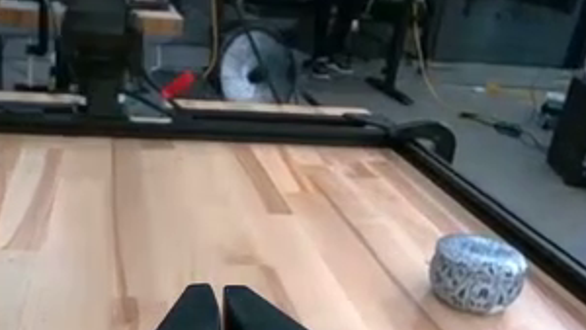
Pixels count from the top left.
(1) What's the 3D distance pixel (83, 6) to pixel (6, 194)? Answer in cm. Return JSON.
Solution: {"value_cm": 24}
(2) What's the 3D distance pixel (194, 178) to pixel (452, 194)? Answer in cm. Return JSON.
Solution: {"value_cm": 27}
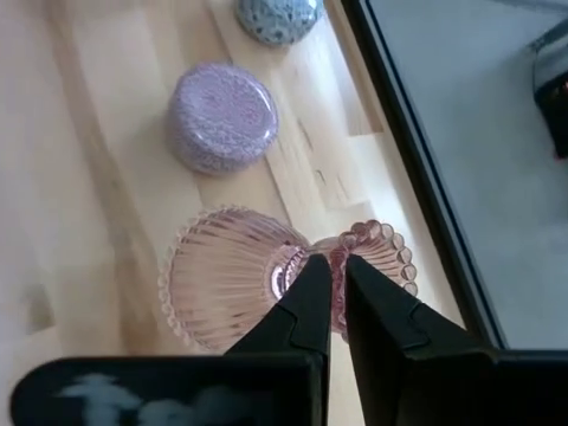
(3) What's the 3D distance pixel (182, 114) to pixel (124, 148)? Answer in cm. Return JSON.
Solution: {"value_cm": 5}
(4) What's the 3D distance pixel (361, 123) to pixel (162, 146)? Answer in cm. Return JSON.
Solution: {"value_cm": 16}
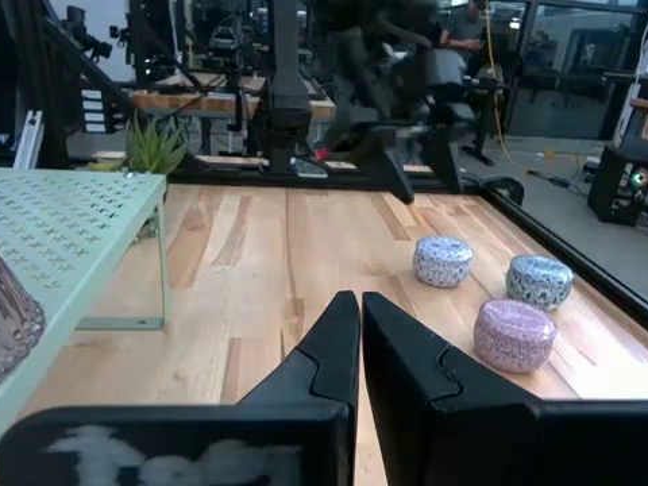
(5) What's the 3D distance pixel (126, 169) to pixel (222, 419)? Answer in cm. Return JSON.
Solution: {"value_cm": 55}
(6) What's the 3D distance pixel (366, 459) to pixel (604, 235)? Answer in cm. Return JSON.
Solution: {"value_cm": 318}
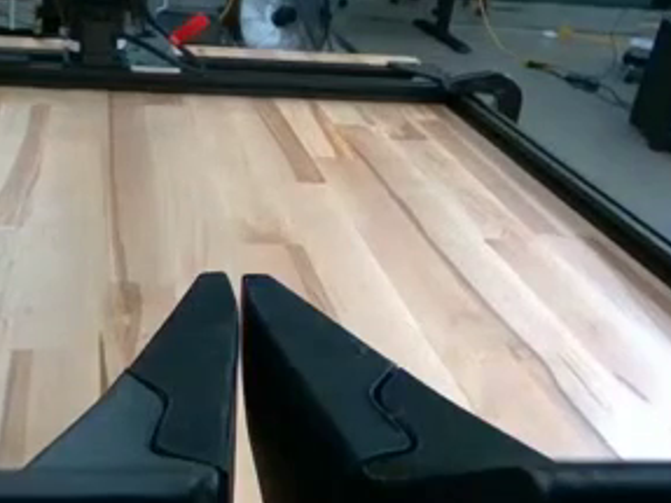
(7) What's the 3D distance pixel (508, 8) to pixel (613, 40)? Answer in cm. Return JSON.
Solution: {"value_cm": 65}
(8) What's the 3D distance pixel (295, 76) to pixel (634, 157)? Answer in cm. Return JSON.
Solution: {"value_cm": 281}
